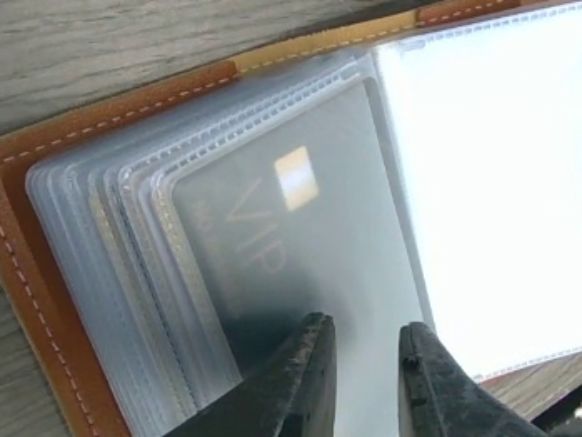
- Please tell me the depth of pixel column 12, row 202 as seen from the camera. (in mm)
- 130 mm
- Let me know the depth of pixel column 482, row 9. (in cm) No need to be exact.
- 17 cm
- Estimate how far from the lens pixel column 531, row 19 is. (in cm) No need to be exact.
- 15 cm
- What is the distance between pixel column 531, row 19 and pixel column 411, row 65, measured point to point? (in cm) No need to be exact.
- 3 cm
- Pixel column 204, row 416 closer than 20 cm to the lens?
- Yes
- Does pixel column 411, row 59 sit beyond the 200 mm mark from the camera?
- No
